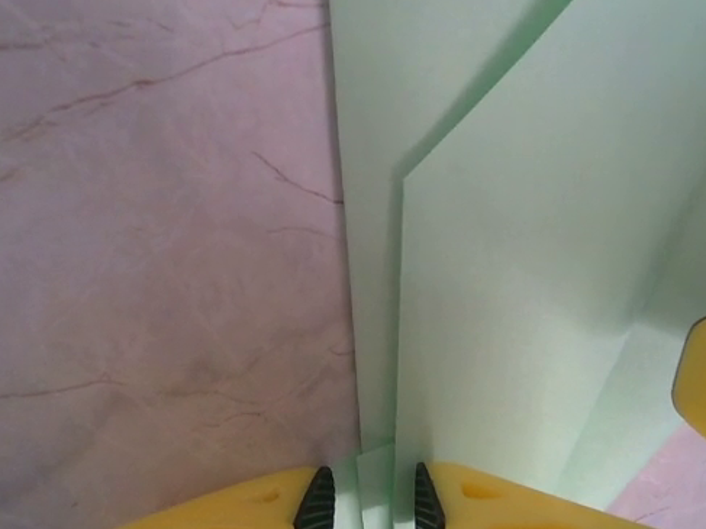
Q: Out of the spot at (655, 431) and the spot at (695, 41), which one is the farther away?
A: The spot at (655, 431)
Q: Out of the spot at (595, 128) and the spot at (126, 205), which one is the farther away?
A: The spot at (595, 128)
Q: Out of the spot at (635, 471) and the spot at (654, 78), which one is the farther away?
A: The spot at (635, 471)
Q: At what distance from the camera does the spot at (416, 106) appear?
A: 7.6 centimeters
